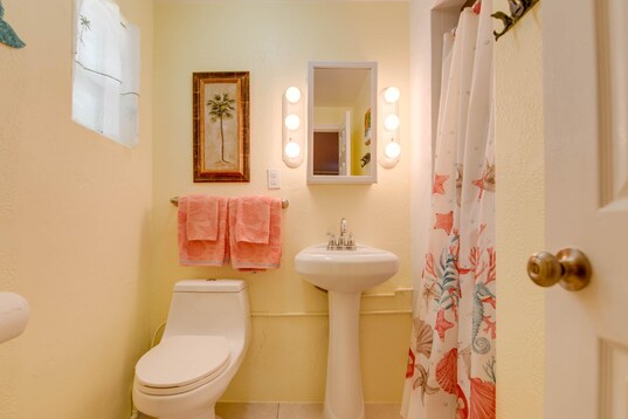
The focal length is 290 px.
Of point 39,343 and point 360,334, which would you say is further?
point 360,334

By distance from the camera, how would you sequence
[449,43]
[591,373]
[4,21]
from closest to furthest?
[591,373]
[4,21]
[449,43]

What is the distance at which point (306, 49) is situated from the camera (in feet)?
5.20

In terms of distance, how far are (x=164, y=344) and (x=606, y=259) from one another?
137 centimetres

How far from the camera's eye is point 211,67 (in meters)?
1.56

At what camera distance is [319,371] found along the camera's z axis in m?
1.48

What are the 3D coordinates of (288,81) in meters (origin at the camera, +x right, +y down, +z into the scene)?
(-0.15, -0.68, 1.57)

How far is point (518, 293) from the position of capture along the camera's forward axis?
741 millimetres

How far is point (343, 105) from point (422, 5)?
577 millimetres

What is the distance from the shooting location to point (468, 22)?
111cm

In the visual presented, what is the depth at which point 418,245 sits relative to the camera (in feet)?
4.83

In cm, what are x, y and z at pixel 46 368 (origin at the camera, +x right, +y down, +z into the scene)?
(-84, 50, 83)

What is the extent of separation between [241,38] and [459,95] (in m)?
1.15

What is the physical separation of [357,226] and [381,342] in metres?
0.63

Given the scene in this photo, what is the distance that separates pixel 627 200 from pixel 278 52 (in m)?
1.57

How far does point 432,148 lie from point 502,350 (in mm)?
878

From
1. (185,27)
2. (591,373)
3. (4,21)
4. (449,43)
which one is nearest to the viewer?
(591,373)

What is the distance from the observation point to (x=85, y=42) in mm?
1084

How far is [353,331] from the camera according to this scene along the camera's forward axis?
4.30 ft

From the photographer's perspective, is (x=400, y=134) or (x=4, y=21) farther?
(x=400, y=134)

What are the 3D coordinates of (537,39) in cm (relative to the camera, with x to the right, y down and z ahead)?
(51, -39, 71)

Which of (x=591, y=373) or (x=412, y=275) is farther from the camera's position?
(x=412, y=275)

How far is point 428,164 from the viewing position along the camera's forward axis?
138 cm
